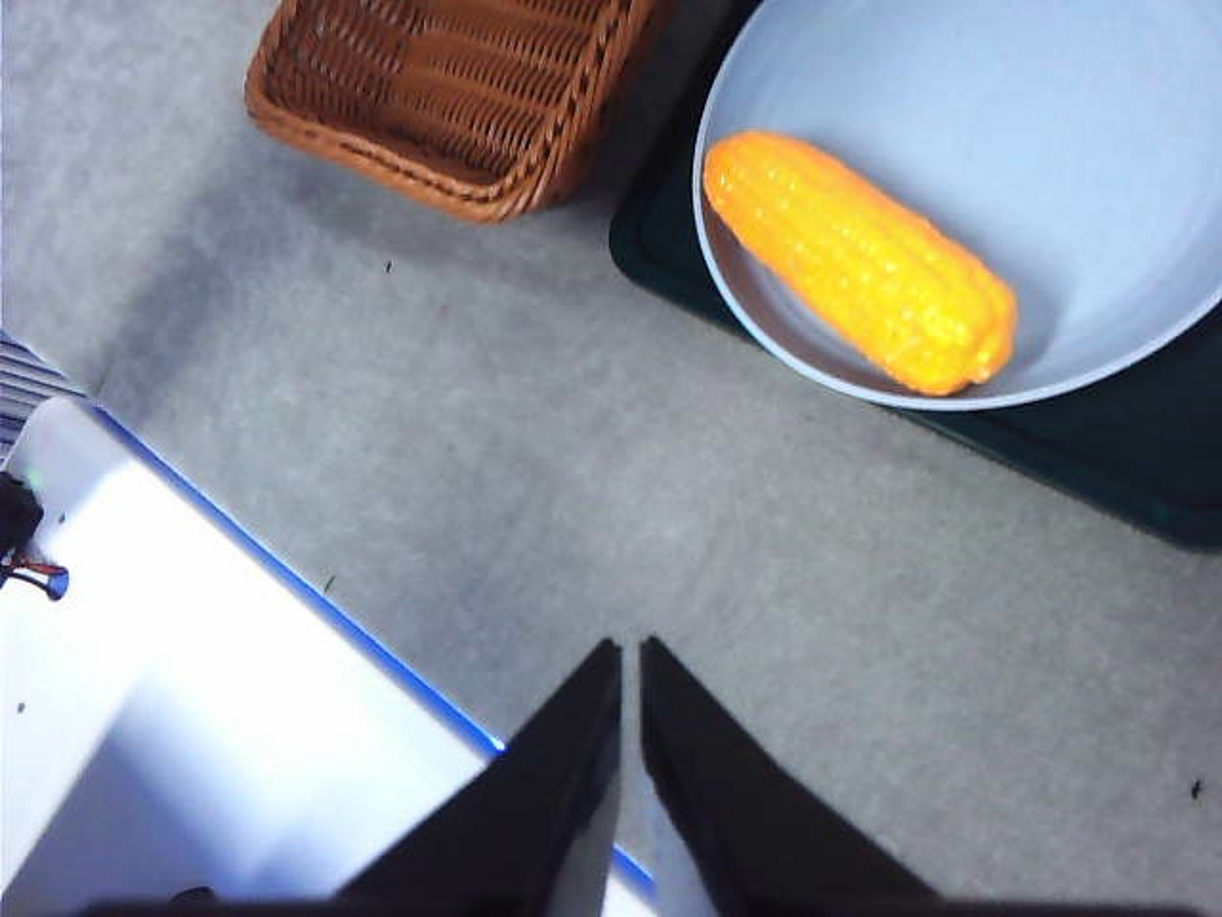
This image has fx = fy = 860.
- Ignoring the half of the frame that the part of the plate at [1070, 117] is missing from, which half remains to look at, left or right?
= right
- If each half of the frame held a separate inventory, which half's inventory, right or left, would contain the corn at [860, 262]?
= right
